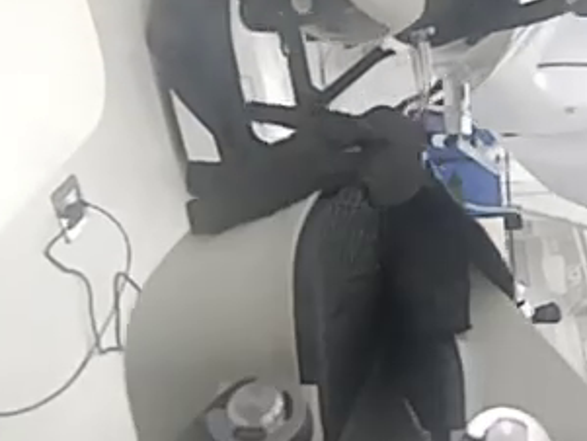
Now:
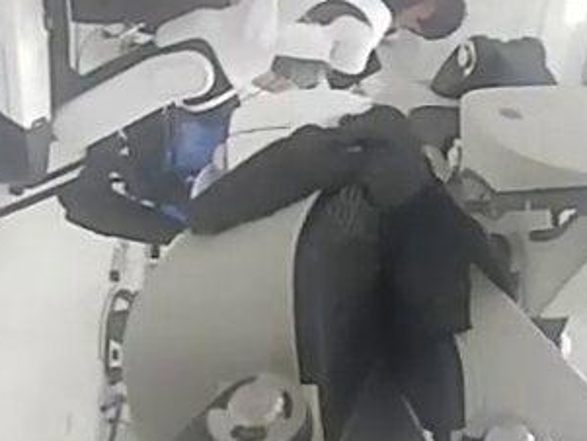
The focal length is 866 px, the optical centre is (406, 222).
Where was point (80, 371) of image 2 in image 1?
hidden
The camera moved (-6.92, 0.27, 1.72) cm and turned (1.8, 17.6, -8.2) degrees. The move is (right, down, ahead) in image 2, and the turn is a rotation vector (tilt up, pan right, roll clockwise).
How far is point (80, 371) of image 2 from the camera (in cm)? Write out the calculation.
Match in image 1: hidden, so can't triangulate
Depth ≈ 435.7 cm
